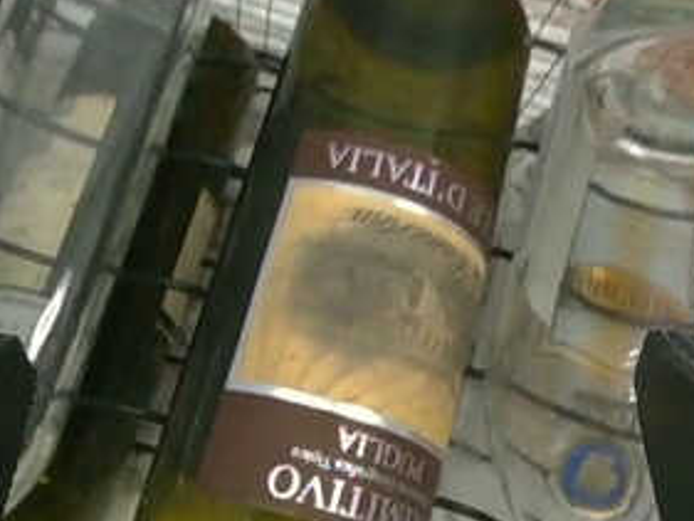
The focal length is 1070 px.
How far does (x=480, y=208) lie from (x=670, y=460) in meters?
0.165

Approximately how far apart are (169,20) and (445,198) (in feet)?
0.340

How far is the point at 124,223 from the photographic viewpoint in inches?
12.56

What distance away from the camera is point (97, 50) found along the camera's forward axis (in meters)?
0.316

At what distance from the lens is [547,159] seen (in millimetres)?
314

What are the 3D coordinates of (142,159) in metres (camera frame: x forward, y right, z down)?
(0.320, -0.061, -0.030)

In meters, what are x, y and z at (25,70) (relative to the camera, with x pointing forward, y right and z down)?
(0.315, -0.094, -0.056)

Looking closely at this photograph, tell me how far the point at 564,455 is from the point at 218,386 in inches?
3.81

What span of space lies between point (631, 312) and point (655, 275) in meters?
0.012

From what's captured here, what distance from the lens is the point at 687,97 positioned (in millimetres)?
303

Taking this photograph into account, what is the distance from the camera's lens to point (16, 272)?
0.301m

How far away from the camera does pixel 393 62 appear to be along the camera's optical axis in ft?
0.963

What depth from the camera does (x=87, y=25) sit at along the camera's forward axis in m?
0.317

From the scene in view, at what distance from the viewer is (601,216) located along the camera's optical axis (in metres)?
0.299

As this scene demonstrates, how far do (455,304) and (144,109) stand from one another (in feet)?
0.362

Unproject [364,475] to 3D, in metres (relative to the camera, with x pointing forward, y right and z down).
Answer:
(0.257, 0.004, 0.051)

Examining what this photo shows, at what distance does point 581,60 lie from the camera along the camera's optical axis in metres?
0.322

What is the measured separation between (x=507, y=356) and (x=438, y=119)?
2.76 inches
